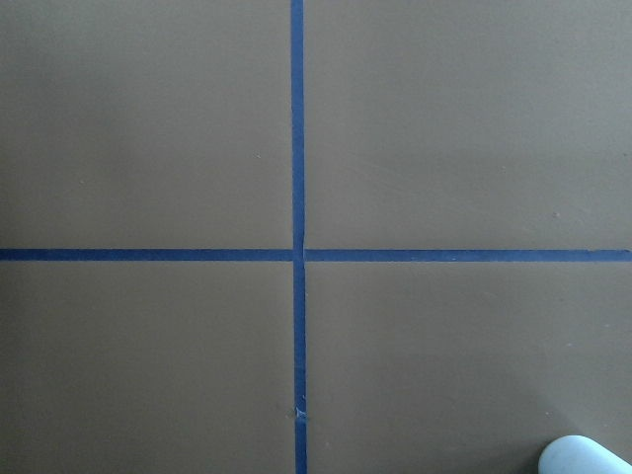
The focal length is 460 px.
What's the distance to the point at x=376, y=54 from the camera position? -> ~35.4 cm.
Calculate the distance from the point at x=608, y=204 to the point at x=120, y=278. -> ~39.4 cm.
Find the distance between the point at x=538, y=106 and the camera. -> ~35.8 cm.
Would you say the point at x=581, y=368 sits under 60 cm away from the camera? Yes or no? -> Yes.
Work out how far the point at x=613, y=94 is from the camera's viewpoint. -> ~35.7 cm.
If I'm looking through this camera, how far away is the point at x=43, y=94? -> ~35.6 cm.
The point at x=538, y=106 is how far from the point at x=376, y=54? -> ~13.3 cm.
